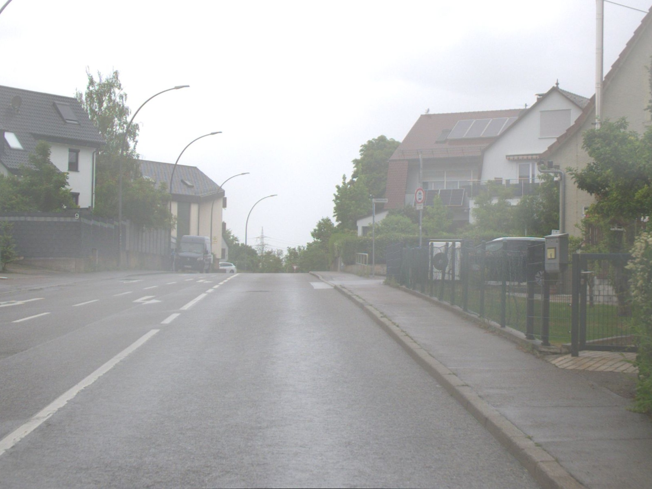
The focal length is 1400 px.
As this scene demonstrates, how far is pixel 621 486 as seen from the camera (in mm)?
7572

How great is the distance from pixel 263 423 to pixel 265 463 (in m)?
1.92

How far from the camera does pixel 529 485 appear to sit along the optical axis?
318 inches

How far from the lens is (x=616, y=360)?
1430 cm

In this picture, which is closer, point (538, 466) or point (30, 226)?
point (538, 466)

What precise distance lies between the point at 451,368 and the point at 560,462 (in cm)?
564

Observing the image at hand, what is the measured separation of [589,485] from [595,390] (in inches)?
177

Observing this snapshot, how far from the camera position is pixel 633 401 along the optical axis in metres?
11.3

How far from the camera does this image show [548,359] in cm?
1497

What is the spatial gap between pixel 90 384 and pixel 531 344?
216 inches

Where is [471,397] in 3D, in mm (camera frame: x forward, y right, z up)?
(11692, 1218, -1273)

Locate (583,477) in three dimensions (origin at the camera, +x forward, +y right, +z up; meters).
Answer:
(7.82, 1.44, -1.29)

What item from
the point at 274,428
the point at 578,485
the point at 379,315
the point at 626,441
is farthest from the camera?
the point at 379,315

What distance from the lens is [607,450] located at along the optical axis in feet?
29.0

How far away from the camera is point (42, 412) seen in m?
11.2

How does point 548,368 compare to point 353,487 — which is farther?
point 548,368

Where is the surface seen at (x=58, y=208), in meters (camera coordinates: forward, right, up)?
(63.53, -12.20, 1.61)

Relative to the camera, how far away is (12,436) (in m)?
10.1

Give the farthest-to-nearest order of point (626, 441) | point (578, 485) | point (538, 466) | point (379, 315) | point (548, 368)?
point (379, 315) → point (548, 368) → point (626, 441) → point (538, 466) → point (578, 485)

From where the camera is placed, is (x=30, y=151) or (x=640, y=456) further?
(x=30, y=151)

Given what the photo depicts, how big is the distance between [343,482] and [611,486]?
1.60 m

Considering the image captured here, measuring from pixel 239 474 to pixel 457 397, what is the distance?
13.0ft

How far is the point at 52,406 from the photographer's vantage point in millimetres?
11766
